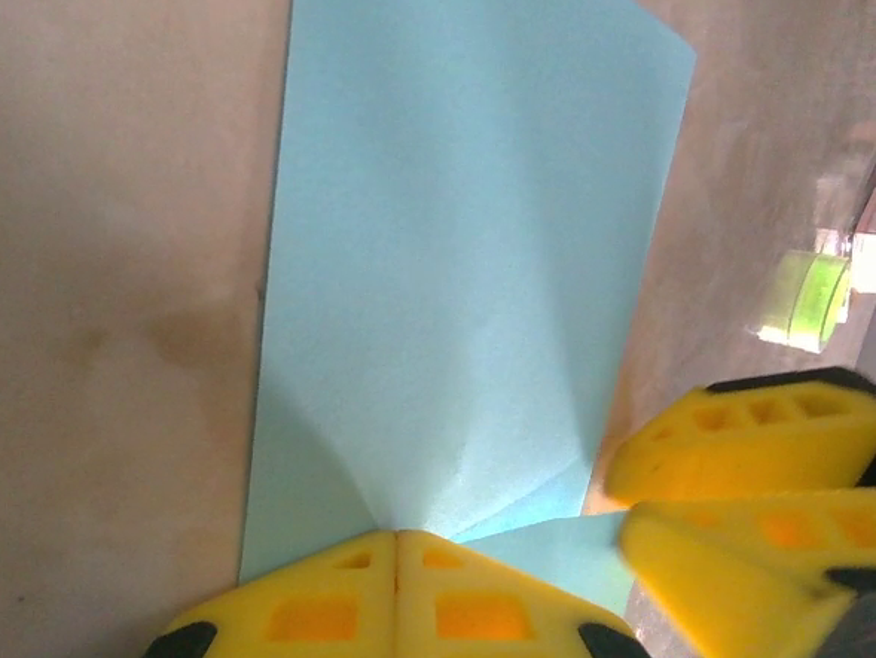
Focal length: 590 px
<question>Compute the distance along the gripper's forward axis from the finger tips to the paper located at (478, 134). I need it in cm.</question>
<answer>1.8cm.</answer>
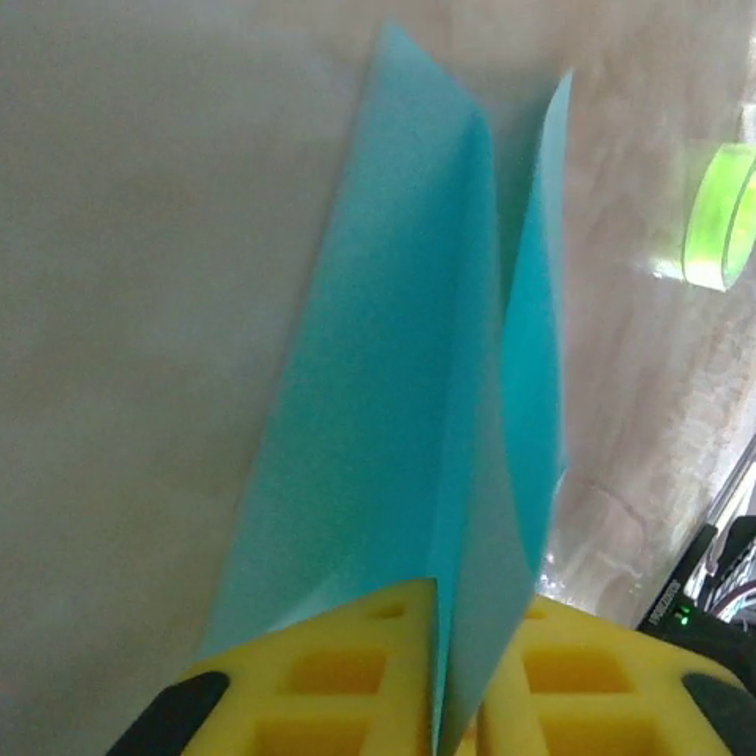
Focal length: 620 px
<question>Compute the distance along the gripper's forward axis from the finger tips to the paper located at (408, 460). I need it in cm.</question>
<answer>2.0cm.</answer>
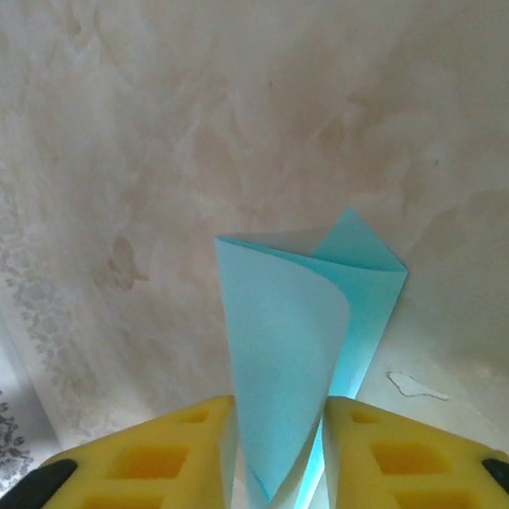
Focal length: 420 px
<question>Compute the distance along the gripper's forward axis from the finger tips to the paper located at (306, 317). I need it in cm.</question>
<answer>3.5cm.</answer>
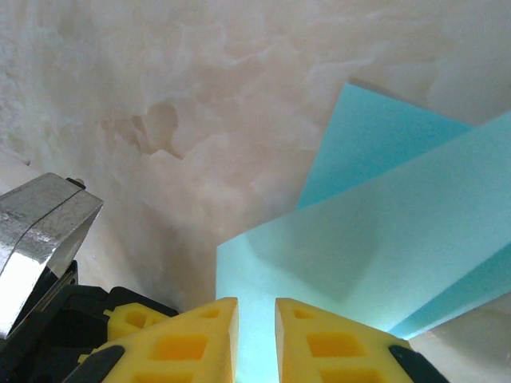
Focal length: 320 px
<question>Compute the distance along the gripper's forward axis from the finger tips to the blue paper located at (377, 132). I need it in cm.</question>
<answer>2.4cm.</answer>
